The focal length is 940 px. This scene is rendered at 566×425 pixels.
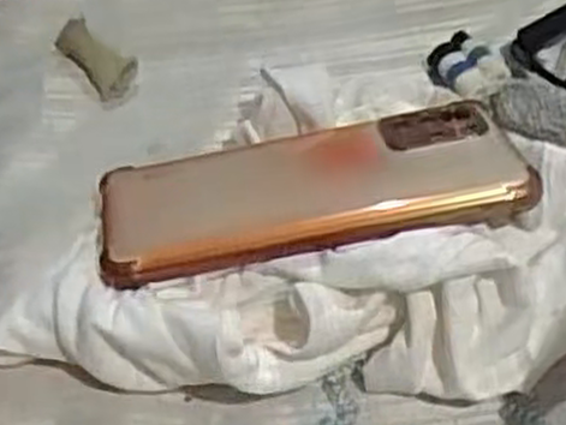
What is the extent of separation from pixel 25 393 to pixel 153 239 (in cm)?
7.5

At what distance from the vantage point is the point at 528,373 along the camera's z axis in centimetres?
33.7

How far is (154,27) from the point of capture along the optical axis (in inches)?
19.92

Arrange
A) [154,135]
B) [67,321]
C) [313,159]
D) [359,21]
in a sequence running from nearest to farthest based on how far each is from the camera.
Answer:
[67,321] < [313,159] < [154,135] < [359,21]

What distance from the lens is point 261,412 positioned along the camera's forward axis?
34.4cm

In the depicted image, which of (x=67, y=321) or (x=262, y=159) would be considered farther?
(x=262, y=159)

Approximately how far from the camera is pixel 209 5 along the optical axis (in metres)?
0.511

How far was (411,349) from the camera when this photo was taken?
33.4 cm

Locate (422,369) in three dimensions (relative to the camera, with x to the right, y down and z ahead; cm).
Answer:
(5.0, 5.6, 33.5)

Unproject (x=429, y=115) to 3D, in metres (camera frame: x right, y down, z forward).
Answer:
(0.060, -0.039, 0.395)

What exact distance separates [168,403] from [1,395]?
0.206 ft

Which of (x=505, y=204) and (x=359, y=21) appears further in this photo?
(x=359, y=21)

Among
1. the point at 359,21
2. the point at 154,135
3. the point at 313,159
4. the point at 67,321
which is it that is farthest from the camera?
the point at 359,21

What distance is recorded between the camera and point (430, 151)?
0.372 meters

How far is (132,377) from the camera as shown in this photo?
331 mm

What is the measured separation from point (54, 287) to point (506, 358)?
0.168 m

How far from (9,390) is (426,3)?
284 mm

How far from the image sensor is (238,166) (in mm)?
395

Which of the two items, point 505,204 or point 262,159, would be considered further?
point 262,159

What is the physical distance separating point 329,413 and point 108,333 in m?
0.086

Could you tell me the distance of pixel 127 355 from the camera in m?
0.325

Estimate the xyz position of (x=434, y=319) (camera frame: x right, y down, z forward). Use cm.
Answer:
(5.4, 3.8, 33.5)

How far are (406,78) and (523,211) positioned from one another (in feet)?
0.402
